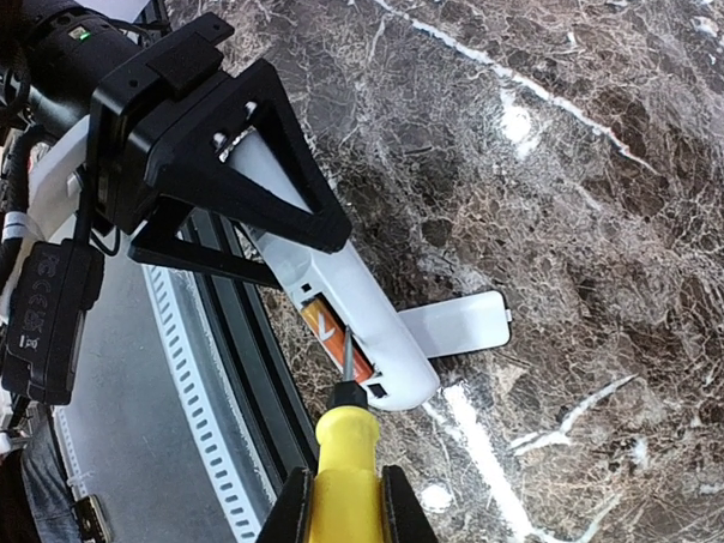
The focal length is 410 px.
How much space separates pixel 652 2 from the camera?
157 mm

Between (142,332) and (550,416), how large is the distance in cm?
35.4

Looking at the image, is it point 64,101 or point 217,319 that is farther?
point 217,319

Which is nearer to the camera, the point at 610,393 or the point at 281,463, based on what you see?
the point at 610,393

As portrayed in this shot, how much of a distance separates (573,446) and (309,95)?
0.274 metres

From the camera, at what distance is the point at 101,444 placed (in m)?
0.406

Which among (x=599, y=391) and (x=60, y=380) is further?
(x=599, y=391)

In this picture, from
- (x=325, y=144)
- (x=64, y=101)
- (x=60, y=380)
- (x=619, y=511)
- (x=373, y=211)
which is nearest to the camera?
(x=60, y=380)

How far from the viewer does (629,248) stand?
0.166 metres

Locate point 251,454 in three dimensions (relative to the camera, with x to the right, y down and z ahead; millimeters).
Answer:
(-79, 132, 269)

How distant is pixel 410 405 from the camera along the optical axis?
0.174 meters

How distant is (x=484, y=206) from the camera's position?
0.675 ft

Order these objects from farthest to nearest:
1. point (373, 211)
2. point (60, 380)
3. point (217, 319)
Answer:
point (217, 319) → point (373, 211) → point (60, 380)

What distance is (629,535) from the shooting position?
14.7cm

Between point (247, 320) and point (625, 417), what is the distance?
0.244m

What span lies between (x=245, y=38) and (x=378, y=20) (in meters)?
0.143

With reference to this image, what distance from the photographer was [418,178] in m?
0.226

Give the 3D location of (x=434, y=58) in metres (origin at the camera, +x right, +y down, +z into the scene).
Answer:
(0.045, -0.130, 0.226)

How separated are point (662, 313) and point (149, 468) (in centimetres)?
43.9

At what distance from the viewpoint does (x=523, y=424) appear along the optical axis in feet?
0.607

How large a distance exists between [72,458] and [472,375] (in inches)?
23.64

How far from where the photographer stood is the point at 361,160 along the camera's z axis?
247 mm

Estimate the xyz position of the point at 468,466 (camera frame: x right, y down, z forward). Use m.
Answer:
(0.057, 0.103, 0.197)
